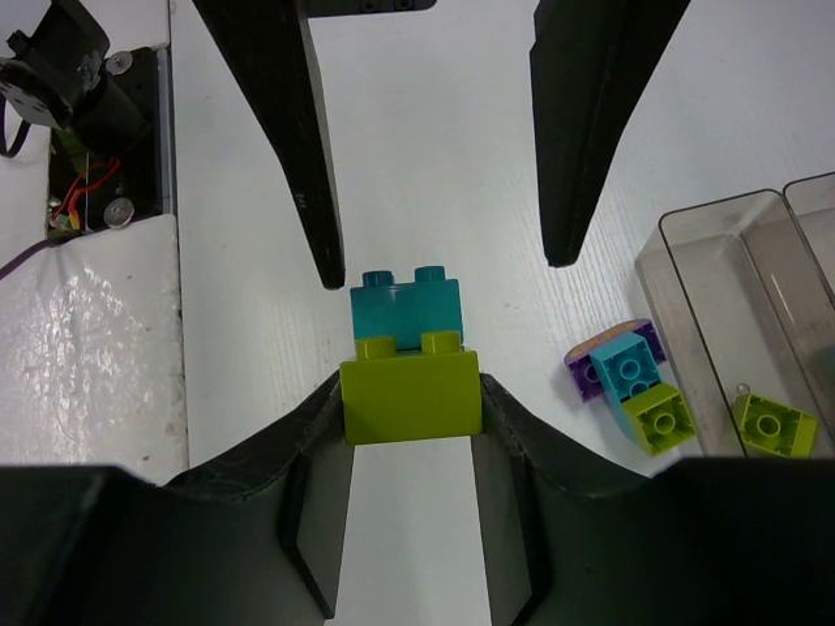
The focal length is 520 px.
In a horizontally flipped copy of this photo, which side would the purple brick at (578, 361) be on compared with the lime green brick at (415, 394), left or right?
left
If the lime green brick at (415, 394) is tapped gently on its right side as the camera sees it, so it shifts a bit, are the purple brick at (578, 361) and the lime green brick at (415, 394) further apart or closer together afterwards?
further apart
